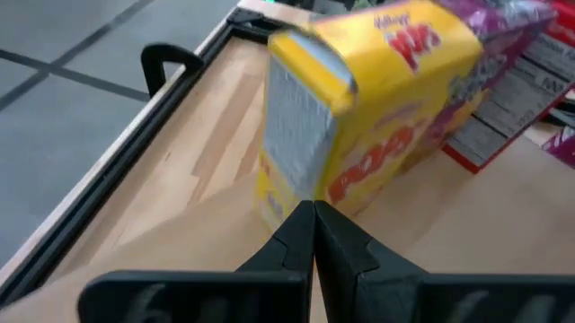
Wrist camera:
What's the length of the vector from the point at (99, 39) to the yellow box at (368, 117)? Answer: roughly 2428 mm
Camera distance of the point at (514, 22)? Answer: roughly 130 mm
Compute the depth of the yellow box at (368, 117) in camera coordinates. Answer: roughly 91 mm
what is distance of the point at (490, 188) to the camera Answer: roughly 230 mm
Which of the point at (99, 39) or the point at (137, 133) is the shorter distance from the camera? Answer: the point at (137, 133)
